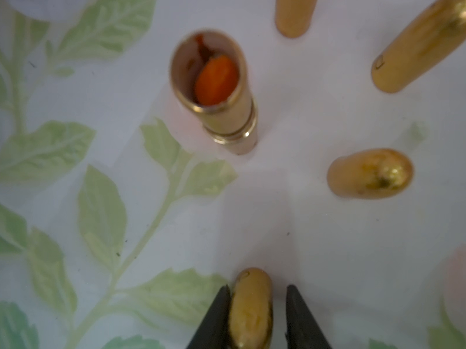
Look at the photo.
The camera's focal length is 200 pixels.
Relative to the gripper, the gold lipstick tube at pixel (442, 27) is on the right.
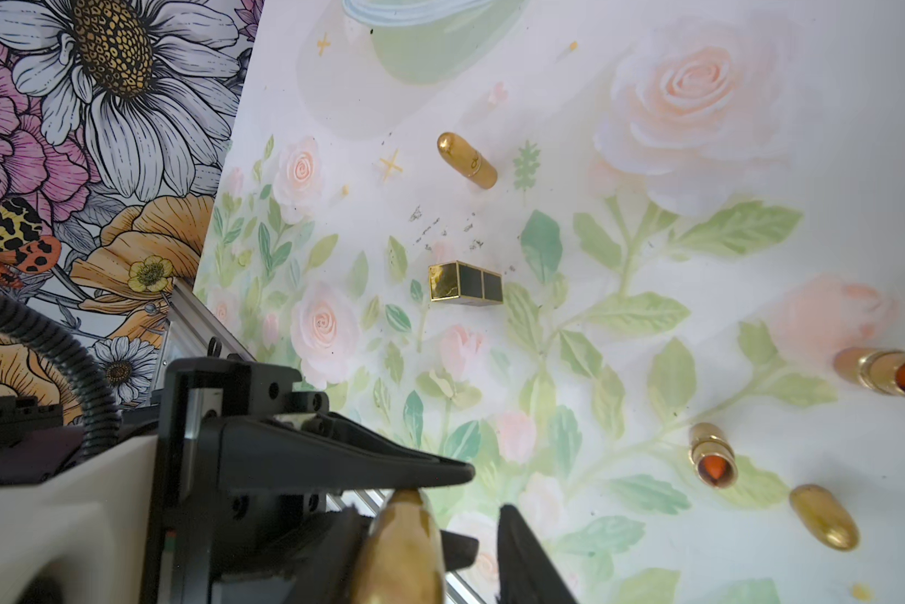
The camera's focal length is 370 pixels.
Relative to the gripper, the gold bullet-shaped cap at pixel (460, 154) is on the right.
